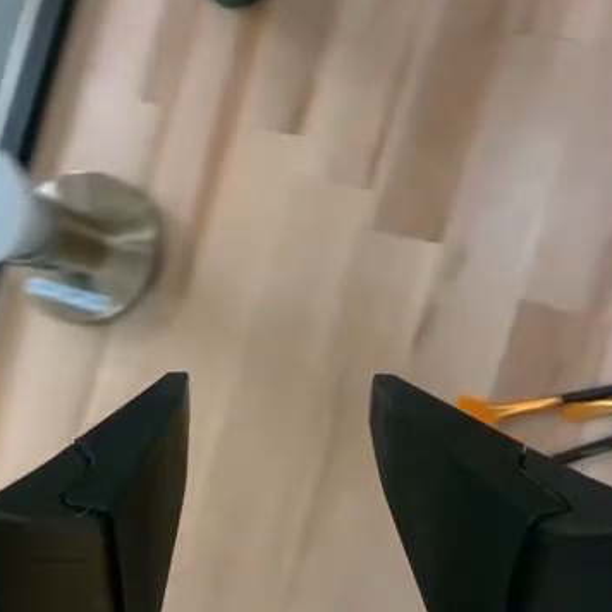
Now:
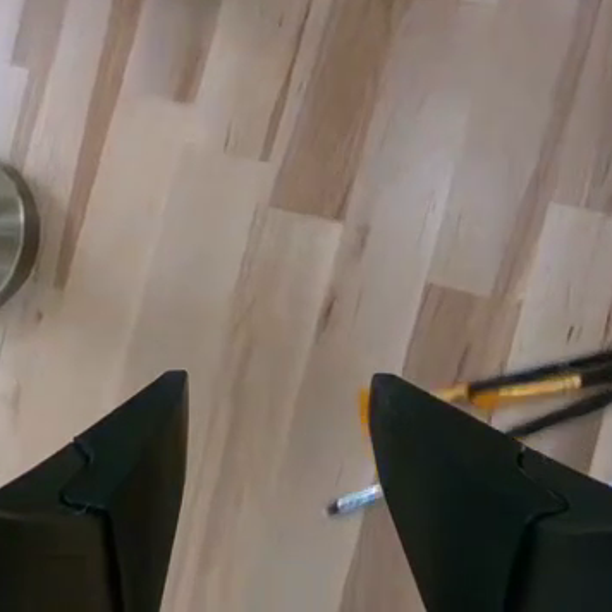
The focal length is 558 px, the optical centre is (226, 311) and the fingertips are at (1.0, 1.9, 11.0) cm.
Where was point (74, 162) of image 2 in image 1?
[195, 186]
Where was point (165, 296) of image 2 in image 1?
[274, 307]
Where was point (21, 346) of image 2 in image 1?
[146, 348]
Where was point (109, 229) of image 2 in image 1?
[225, 247]
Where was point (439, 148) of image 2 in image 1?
[534, 177]
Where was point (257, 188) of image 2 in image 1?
[359, 212]
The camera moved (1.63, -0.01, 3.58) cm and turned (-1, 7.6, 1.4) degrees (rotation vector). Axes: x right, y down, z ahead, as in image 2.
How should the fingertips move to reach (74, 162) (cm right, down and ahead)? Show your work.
Same point in image 1: (195, 186)
Lens distortion: small
Corrected for the turn = (195, 186) rotated by (1, -7.6, -1.4) degrees = (116, 175)
Shift in x = 116 - 74 = 42 px
Pixels from centre = 116 - 226 = -110 px
Depth = (focal length * move right - pixels from centre * move ahead) / shift = (558 * 1.63 - (-110) * 3.58) / 42 = (909.54 - (-393.8)) / 42 = 1303.34 / 42 = 31.0 cm
Right of the camera = (x - centre x) * depth / focal length = (74 - 226) * 31.0 / 558 = -8.4 cm
Down from the camera = (y - centre y) * depth / focal length = (162 - 311) * 31.0 / 558 = -8.3 cm
From the fingertips = (right, down, depth) - fingertips = (-8.4, -8.3, 31.0) - (1.0, 1.9, 11.0) = (-9.4, -10.2, 20.0) cm
Would the fingertips close on that exact spot? no
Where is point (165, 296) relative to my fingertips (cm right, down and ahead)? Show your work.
Same point in image 1: (274, 307)
Lens distortion: small
Corrected for the turn = (274, 307) rotated by (1, -7.6, -1.4) degrees = (200, 297)
Shift in x = 200 - 165 = 35 px
Pixels from centre = 200 - 226 = -26 px
Depth = (focal length * move right - pixels from centre * move ahead) / shift = (558 * 1.63 - (-26) * 3.58) / 35 = (909.54 - (-93.08)) / 35 = 1002.62 / 35 = 28.6 cm
Right of the camera = (x - centre x) * depth / focal length = (165 - 226) * 28.6 / 558 = -3.1 cm
Down from the camera = (y - centre y) * depth / focal length = (296 - 311) * 28.6 / 558 = -0.8 cm
From the fingertips = (right, down, depth) - fingertips = (-3.1, -0.8, 28.6) - (1.0, 1.9, 11.0) = (-4.1, -2.7, 17.6) cm
Would the fingertips close on that exact spot? no
